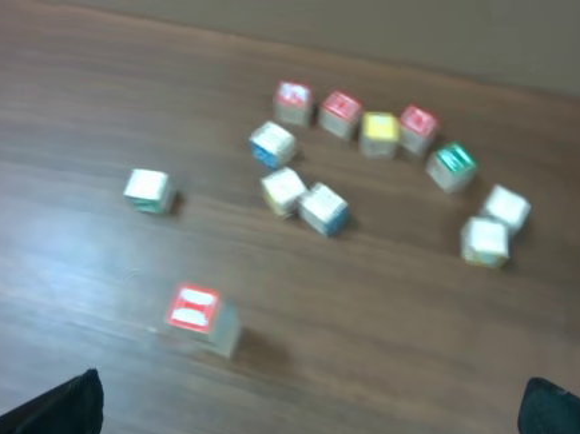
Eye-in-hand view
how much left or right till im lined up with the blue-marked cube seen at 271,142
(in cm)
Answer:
Left by 4.1 cm.
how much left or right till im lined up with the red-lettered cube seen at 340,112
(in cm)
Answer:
Right by 2.7 cm.
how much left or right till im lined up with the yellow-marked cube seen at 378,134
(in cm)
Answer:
Right by 6.6 cm.
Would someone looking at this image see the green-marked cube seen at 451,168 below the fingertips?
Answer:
No.
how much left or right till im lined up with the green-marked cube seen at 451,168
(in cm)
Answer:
Right by 13.4 cm.
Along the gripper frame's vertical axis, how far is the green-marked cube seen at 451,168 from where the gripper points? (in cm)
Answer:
Down by 4.1 cm.
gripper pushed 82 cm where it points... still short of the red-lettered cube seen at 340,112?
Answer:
No.
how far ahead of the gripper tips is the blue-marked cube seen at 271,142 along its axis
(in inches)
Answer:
14.2 in.
